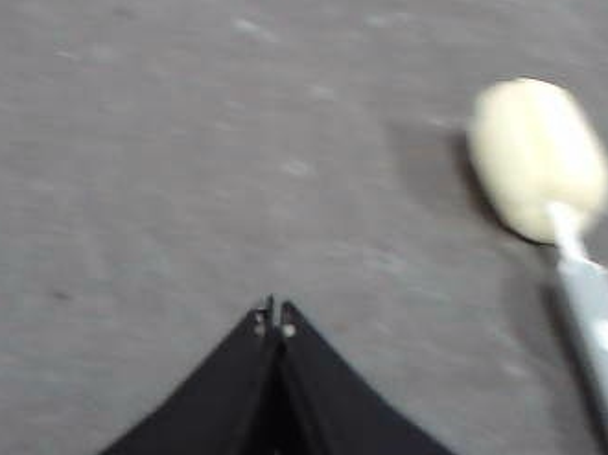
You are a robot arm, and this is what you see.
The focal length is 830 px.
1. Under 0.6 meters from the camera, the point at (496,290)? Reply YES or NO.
YES
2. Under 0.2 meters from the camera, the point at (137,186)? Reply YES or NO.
NO
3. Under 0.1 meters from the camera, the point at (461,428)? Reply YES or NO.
NO
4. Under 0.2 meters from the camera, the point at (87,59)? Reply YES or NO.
NO
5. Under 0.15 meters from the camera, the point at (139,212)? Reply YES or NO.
NO
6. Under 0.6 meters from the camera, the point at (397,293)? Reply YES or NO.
YES
